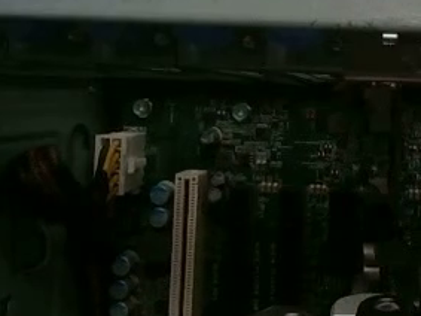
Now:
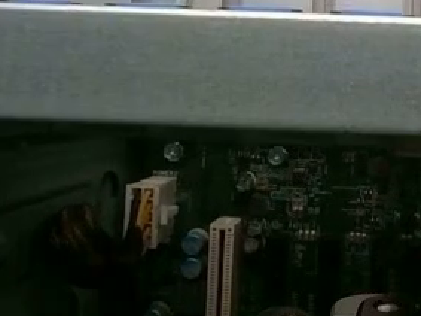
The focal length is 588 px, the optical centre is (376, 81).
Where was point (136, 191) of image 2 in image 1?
[104, 141]
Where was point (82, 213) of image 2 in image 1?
[48, 153]
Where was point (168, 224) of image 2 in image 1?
[136, 174]
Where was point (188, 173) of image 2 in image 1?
[156, 129]
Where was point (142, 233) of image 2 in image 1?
[109, 179]
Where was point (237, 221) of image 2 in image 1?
[202, 172]
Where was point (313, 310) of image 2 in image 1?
[275, 259]
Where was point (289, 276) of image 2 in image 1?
[252, 226]
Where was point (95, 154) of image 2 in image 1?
[66, 105]
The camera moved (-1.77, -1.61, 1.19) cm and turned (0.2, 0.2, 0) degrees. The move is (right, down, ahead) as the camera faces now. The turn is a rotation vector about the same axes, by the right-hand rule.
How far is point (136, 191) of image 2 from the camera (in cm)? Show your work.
In image 1: (104, 141)
Lens distortion: small
Without the rotation = (104, 141) rotated by (-0.2, -0.2, 0) degrees = (101, 143)
Shift in y = 143 - 191 = -48 px
Pixels from centre = 143 - 81 = 62 px
Depth = (focal length × move down - pixels from centre × move ahead) / shift = (588 × (-1.61) - 62 × 1.19) / (-48) = (-946.68 - 73.78) / (-48) = -1020.46 / (-48) = 21.3 cm
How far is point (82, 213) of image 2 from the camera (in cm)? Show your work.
In image 1: (48, 153)
Lens distortion: small
Without the rotation = (48, 153) rotated by (-0.2, -0.2, 0) degrees = (45, 155)
Shift in y = 155 - 213 = -58 px
Pixels from centre = 155 - 81 = 74 px
Depth = (focal length × move down - pixels from centre × move ahead) / shift = (588 × (-1.61) - 74 × 1.19) / (-58) = (-946.68 - 88.06) / (-58) = -1034.74 / (-58) = 17.8 cm
